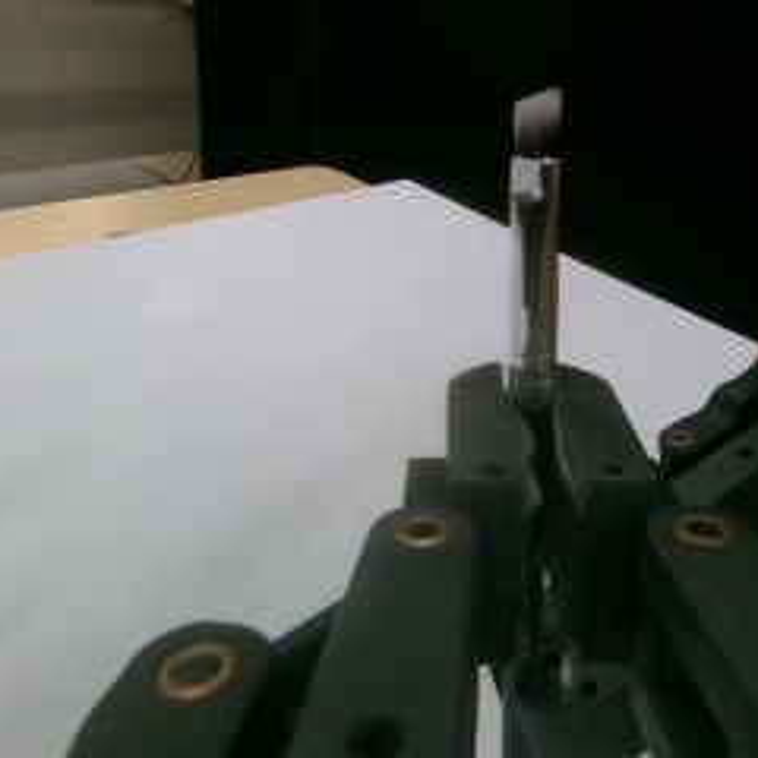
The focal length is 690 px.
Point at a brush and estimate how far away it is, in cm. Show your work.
Location: (535, 165)
Endpoints: (531, 409), (536, 96)
Size in the image = √((536 − 531)² + (409 − 96)²) = 313 px
Real size ≈ 4.1 cm
Distance = focal length × real size ÷ size in the image = 690 × 4.1 ÷ 313 = 9.0 cm
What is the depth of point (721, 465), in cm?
15.0
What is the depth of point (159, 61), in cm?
157.3
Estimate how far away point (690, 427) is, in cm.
16.1
